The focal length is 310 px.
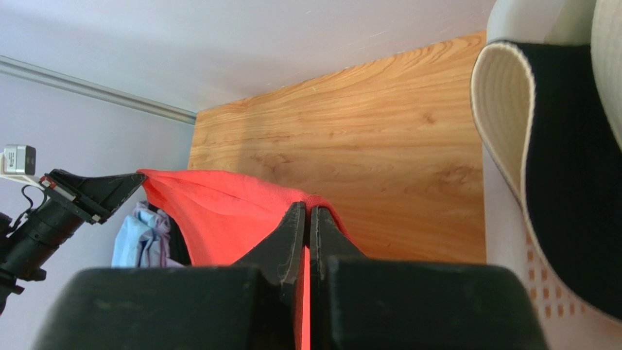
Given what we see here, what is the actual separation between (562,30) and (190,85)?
63.7 cm

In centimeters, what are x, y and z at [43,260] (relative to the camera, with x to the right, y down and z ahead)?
(-37.8, 12.5, 44.4)

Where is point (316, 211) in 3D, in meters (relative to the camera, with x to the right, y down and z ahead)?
(0.004, 0.015, 0.127)

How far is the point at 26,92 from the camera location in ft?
2.283

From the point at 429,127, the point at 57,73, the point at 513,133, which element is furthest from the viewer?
the point at 57,73

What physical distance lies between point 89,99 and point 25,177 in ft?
1.385

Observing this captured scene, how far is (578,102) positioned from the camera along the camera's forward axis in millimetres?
154

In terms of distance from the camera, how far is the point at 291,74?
511 mm

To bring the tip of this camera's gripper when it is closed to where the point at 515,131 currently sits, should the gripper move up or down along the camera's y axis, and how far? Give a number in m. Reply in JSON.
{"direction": "up", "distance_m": 0.039}

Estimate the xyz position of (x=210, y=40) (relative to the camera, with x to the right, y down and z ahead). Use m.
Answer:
(-0.132, -0.183, 0.428)

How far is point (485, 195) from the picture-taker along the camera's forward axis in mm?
189

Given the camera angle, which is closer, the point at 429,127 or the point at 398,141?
the point at 429,127

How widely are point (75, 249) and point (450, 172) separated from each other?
86.7 centimetres

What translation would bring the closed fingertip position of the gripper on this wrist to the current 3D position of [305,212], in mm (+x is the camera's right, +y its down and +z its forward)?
(0, -1, -22)

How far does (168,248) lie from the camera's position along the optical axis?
645 mm

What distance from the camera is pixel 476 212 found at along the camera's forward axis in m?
0.291

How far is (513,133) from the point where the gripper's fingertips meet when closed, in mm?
115

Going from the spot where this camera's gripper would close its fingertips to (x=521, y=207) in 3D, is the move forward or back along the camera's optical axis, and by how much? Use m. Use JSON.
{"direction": "forward", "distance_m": 0.025}

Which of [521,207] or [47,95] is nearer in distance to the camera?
[521,207]

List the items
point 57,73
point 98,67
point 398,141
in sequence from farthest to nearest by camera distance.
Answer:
point 57,73 > point 98,67 > point 398,141

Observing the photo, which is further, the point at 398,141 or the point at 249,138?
the point at 249,138

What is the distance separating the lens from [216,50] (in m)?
0.463

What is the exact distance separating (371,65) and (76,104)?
729mm

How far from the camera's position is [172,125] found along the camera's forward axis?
899mm

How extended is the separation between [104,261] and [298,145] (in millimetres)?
648

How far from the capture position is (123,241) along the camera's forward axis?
29.64 inches
